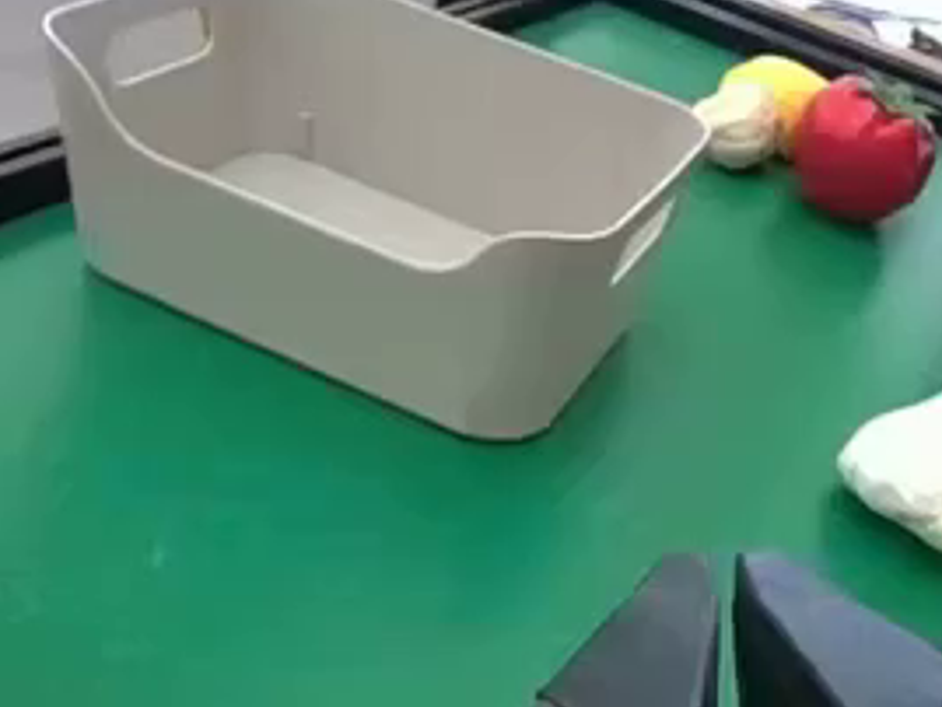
Between the grey-white bin at pixel 369,183 and the garlic bulb at pixel 929,460, the one closer to the camera is the garlic bulb.
To grasp the red tomato at pixel 866,134, the gripper must open about 68 mm.
The estimated distance from the garlic bulb at pixel 929,460 to the red tomato at pixel 866,134 is 236 mm.
